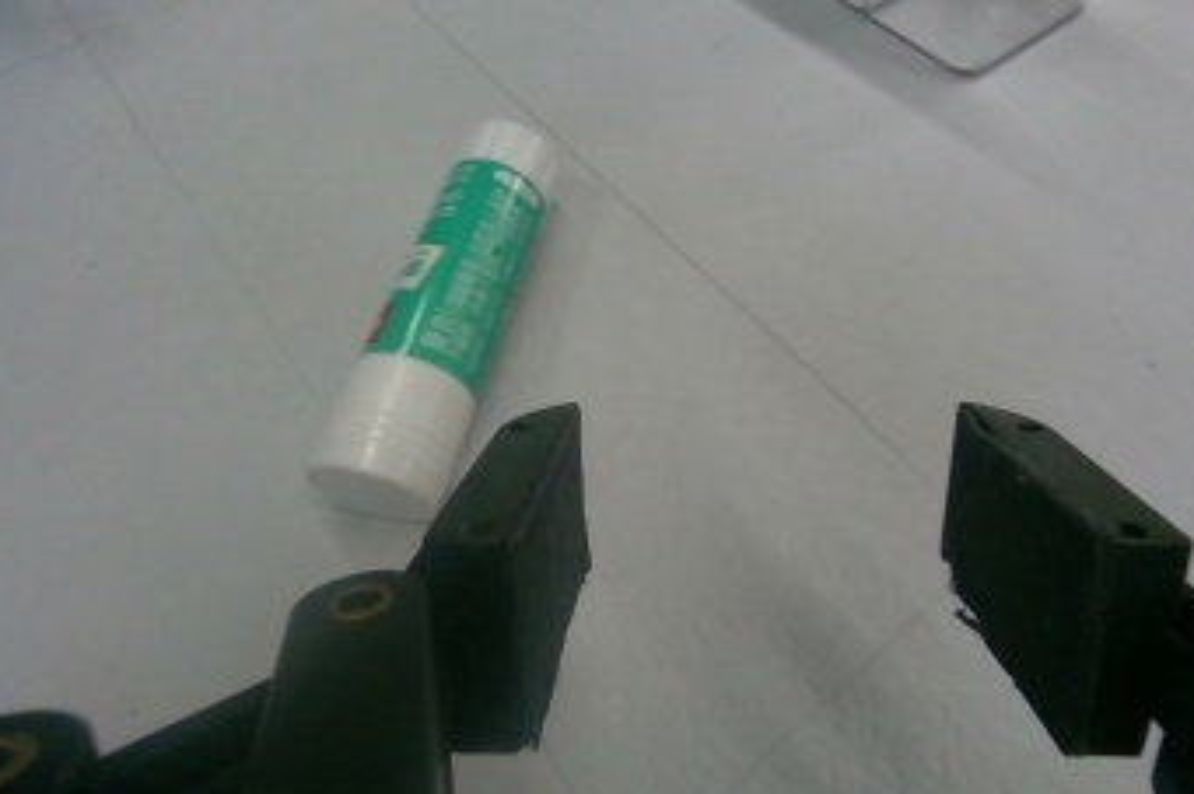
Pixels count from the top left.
Q: Does the glue stick stretch wider than 1 centimetre? Answer yes or no.
A: yes
